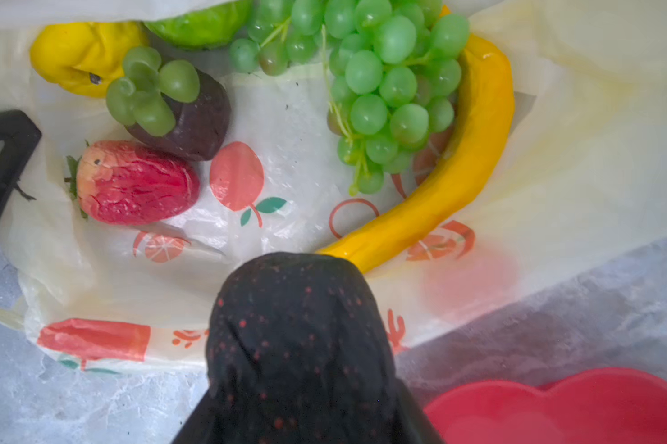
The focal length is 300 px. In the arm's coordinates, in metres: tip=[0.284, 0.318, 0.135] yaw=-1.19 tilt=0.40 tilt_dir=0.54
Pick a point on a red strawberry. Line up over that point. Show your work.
Red strawberry: at (138, 186)
Spot straight below the gripper: (312, 396)
Gap right in the image ≈ -0.110 m
Gap up in the image ≈ 0.064 m
Image right, in the arm's axes = (cos(yaw), sin(yaw)) = (cos(-1.19), sin(-1.19)) = (0.372, -0.928)
Image up, in the arm's axes = (-sin(yaw), cos(yaw)) = (0.928, 0.372)
Move = gap right × image right + gap up × image up = -0.110 × (0.372, -0.928) + 0.064 × (0.928, 0.372) = (0.018, 0.126) m
Target = tip + move = (0.284, 0.318) + (0.018, 0.126) = (0.302, 0.444) m
Distance to move = √(0.018² + 0.126²) = 0.127 m
Lined up before moving (within 0.02 m)? 0.127 ≥ 0.02, so no
